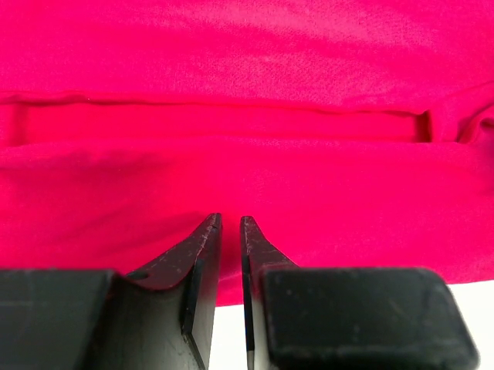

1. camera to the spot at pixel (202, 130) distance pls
Approx. 164 millimeters
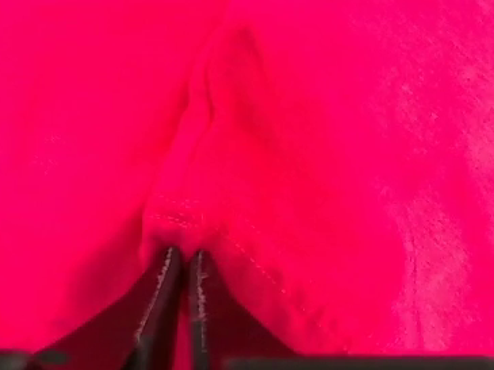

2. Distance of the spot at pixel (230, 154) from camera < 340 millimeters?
Yes
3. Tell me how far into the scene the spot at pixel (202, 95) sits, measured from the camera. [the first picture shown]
Approx. 160 millimeters
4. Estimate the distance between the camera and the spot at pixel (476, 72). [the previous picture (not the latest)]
Approx. 192 millimeters
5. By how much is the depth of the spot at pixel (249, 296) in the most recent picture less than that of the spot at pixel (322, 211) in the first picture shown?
29 millimeters
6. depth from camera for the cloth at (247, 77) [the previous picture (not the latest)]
Approx. 166 millimeters
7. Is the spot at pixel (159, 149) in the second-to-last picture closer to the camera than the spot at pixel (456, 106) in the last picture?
No
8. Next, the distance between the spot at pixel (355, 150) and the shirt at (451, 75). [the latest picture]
Approx. 29 millimeters
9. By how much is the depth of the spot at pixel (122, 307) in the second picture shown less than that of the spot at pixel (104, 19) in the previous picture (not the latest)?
51 millimeters
